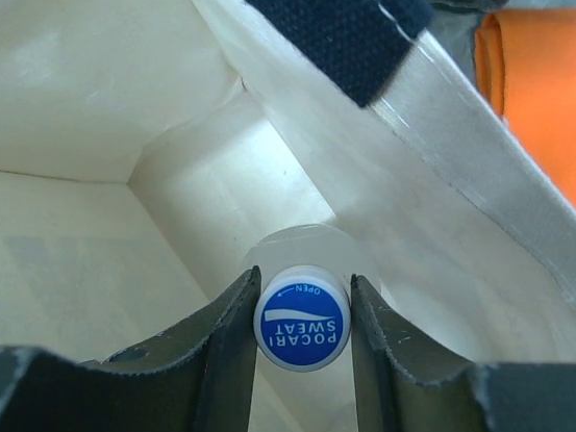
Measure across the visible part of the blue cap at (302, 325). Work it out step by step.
Physical size ≈ 3.3 cm
Opposite edges: (302, 265), (302, 371)
Apparent size = 371 - 265 = 106 px
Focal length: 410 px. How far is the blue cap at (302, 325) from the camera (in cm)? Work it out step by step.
Distance = focal length × physical size / apparent size = 410 × 3.3 / 106 = 12.8 cm
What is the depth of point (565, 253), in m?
0.079
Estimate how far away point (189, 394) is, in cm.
6.2
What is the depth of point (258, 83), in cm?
23.9
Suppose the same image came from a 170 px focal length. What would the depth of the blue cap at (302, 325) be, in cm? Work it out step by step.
Distance = focal length × physical size / apparent size = 170 × 3.3 / 106 = 5.3 cm
